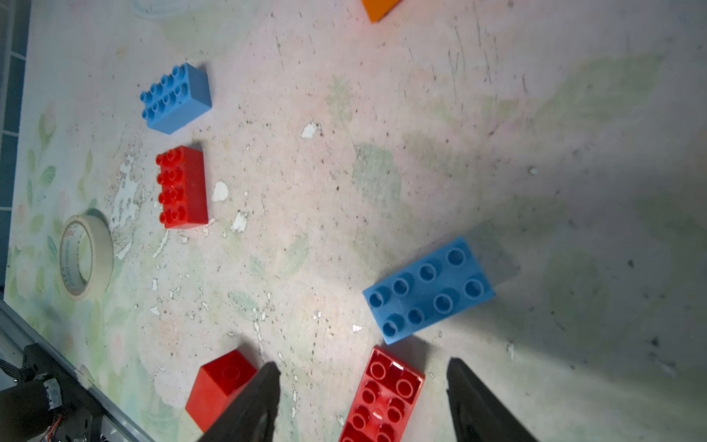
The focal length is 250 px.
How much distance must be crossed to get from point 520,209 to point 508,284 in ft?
0.125

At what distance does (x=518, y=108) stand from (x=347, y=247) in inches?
4.92

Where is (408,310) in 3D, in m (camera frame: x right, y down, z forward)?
(0.027, 0.040, 0.132)

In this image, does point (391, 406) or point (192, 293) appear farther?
point (192, 293)

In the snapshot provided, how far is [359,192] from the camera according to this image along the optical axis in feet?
0.556

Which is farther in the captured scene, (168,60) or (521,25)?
(168,60)

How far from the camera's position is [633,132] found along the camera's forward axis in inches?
4.58

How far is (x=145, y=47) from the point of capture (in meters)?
0.272

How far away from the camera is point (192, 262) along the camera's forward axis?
235 mm

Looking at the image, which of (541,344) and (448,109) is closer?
(541,344)

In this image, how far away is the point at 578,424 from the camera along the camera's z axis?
4.80 inches

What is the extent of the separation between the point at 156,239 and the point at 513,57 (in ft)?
1.092

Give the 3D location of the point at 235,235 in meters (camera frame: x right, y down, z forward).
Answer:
(-0.105, 0.005, 0.214)

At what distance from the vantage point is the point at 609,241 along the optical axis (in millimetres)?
119

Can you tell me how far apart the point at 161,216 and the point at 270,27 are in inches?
6.93

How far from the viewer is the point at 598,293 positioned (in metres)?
0.120

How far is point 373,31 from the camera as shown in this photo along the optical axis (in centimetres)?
16.8

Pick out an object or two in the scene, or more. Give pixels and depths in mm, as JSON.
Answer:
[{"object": "red brick", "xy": [383, 398], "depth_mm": 141}, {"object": "blue brick", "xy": [427, 288], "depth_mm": 133}]
